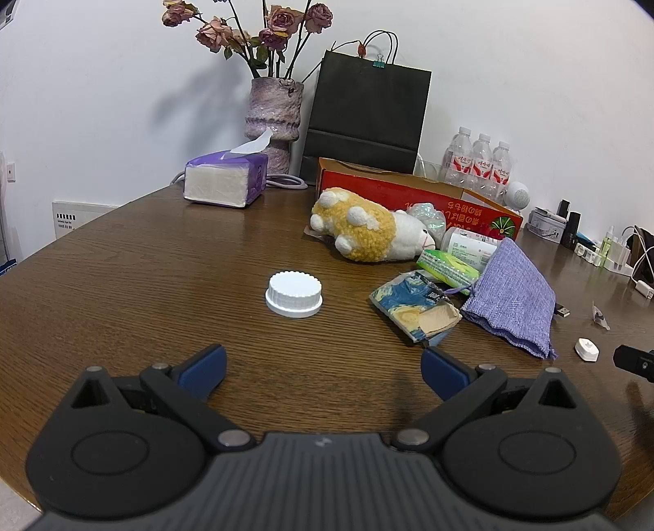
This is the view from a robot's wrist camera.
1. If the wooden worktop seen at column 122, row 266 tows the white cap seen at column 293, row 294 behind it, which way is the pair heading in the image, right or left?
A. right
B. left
B
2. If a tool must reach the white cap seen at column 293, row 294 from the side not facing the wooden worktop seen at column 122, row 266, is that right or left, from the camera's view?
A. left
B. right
B
